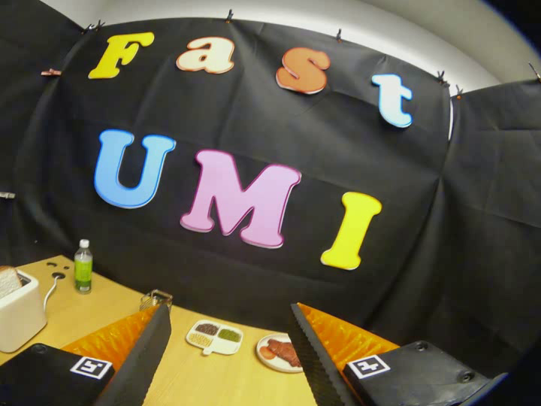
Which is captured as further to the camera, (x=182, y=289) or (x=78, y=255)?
(x=182, y=289)

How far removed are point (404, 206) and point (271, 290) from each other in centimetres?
59.0

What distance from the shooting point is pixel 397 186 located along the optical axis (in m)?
0.81

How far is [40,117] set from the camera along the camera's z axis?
72.8 cm

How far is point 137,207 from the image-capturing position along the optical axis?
0.78m

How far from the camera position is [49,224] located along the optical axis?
0.78 metres

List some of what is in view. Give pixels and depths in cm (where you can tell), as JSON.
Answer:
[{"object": "white toaster", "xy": [2, 310]}, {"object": "round white plate", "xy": [280, 352], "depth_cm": 58.8}, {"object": "white divided dish", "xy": [215, 337], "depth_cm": 60.6}, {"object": "desk", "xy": [243, 389], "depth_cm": 42.0}, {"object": "clear bottle", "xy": [83, 267]}]

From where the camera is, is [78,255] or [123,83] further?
[123,83]

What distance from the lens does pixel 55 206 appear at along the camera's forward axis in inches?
30.48

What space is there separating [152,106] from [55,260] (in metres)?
0.83

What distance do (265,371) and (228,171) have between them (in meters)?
0.71

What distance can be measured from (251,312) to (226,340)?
8.19 inches

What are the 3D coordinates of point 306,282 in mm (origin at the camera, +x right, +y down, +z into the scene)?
(130, 311, 806)

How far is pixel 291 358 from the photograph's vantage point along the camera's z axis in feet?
1.84

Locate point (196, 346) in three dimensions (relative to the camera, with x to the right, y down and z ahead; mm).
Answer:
(-189, 460, 550)

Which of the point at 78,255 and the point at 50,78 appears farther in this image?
the point at 50,78

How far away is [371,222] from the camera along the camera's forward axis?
0.81 meters

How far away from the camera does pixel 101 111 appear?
2.523 feet
